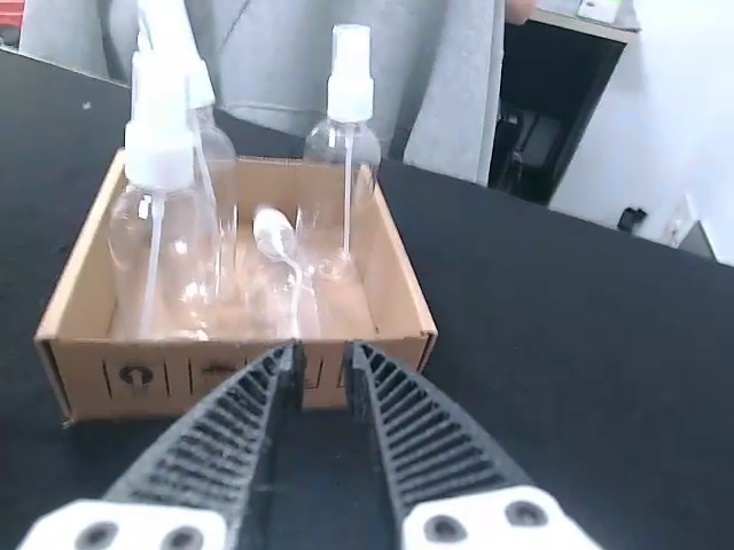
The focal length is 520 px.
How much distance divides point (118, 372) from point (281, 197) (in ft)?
0.544

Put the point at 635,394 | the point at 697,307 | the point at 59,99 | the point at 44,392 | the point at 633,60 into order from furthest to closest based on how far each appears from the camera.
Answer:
the point at 633,60
the point at 59,99
the point at 697,307
the point at 635,394
the point at 44,392

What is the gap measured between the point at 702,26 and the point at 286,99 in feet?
3.426

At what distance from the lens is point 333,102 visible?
0.247 m

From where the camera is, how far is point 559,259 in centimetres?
35.5

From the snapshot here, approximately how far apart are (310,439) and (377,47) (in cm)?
39.4

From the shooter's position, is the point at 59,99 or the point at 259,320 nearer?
the point at 259,320

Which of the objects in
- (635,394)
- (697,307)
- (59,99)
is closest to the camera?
(635,394)

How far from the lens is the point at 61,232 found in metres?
0.315

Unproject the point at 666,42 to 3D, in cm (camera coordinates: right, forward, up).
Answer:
(67.7, 114.9, 49.9)

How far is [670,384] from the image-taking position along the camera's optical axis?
0.923ft

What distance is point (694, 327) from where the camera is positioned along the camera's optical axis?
0.320m

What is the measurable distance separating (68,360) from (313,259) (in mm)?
154

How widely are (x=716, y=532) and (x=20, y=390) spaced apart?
1.011 ft

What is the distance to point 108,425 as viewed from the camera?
22.3cm

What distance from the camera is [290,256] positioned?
31.2cm

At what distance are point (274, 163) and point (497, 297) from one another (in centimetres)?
16.0

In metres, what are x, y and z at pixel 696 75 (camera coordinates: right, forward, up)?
(0.750, 1.159, 0.433)

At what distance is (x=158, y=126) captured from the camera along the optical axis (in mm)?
172

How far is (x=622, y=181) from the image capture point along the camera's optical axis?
1.354 meters

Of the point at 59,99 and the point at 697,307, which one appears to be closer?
the point at 697,307

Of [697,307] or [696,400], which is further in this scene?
[697,307]

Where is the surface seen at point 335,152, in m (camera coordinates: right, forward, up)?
(-0.012, 0.264, 0.059)
